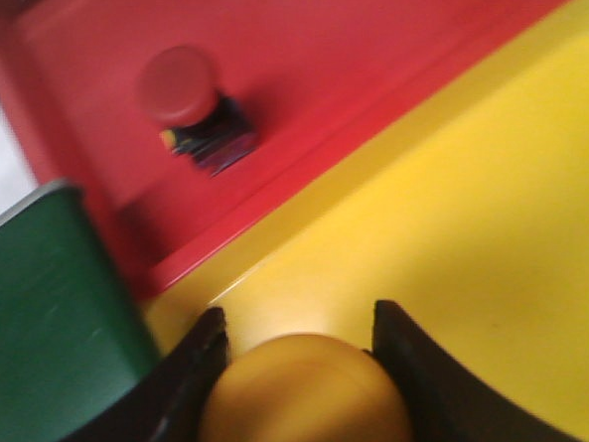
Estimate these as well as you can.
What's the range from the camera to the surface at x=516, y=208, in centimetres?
~26 centimetres

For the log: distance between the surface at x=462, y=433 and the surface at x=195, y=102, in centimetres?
~19 centimetres

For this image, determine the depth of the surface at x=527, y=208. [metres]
~0.26 metres

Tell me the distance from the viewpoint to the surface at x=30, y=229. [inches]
~9 inches

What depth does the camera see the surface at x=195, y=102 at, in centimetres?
~22 centimetres

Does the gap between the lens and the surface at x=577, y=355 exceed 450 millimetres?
No

